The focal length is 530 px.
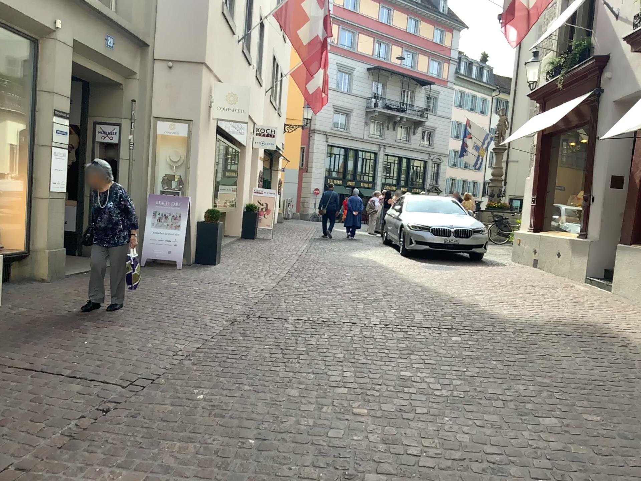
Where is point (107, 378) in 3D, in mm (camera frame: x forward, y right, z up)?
(3605, -1406, -931)

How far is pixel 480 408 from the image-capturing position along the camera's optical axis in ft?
10.8

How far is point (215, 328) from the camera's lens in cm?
500

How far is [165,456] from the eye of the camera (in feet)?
8.59

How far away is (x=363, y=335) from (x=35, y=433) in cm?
286

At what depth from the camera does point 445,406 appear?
3.31m

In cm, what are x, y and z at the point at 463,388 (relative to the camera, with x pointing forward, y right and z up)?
(362, 100, -100)

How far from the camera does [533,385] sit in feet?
12.1

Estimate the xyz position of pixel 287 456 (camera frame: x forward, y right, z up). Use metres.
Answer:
(2.63, -0.14, -1.06)

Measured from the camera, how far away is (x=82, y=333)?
450 centimetres

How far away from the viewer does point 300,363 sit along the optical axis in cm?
408

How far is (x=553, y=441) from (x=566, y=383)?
100cm

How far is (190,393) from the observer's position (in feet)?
11.2

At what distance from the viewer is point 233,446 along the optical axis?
8.95 feet
